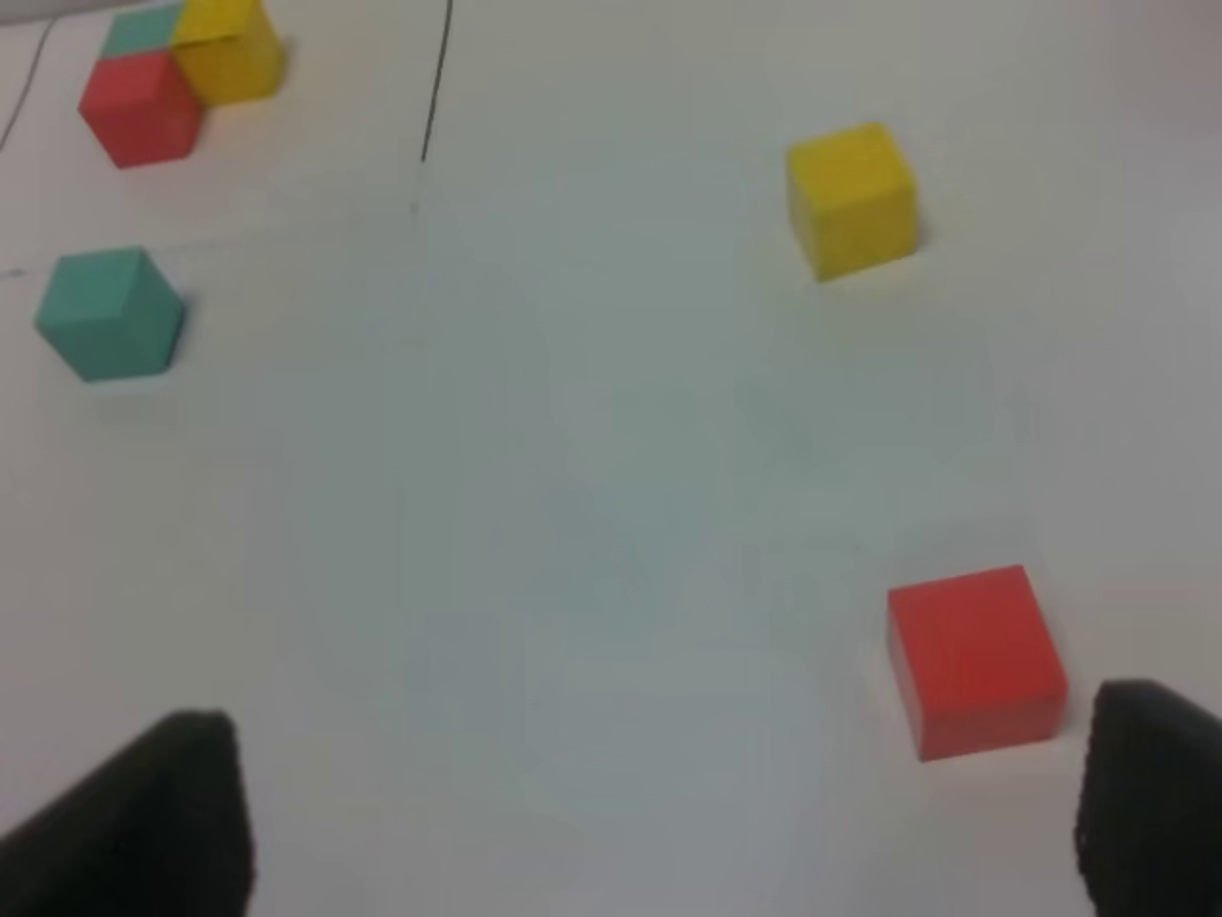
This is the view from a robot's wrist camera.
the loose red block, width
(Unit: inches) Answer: Something like 1.6 in.
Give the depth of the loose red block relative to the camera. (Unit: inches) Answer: Maybe 12.1 in.
